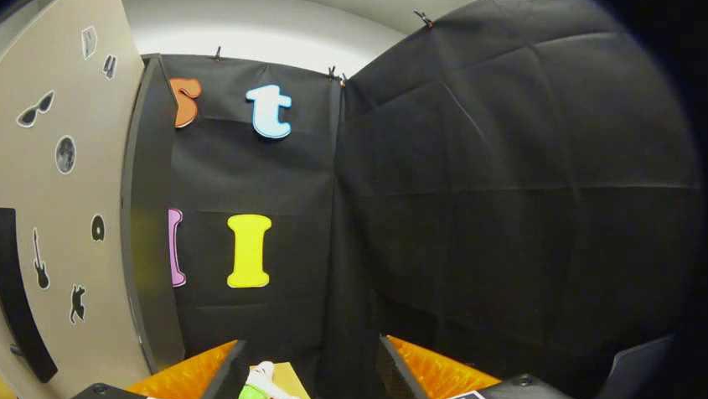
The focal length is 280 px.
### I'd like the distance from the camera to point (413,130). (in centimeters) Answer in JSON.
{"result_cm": 76.3}

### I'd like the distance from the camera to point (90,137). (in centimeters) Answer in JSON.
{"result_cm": 20.1}

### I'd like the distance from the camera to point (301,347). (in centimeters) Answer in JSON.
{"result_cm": 99.8}

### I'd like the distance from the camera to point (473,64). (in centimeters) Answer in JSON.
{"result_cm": 55.7}

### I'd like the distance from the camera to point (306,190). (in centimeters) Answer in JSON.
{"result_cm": 105.1}

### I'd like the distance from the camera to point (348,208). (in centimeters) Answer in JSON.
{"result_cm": 105.2}

